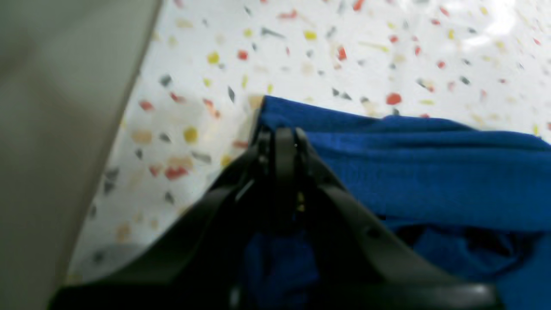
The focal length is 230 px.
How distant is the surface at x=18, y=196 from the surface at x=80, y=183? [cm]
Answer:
About 4.5 cm, straight-line.
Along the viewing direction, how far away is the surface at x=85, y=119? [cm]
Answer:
Maybe 18.7 cm.
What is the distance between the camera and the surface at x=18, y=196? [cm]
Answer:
Around 17.0 cm.
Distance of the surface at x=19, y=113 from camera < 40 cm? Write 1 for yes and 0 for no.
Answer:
1
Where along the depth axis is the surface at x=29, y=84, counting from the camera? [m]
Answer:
I'd estimate 0.192 m.
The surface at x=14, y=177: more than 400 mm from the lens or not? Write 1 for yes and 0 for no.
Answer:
0
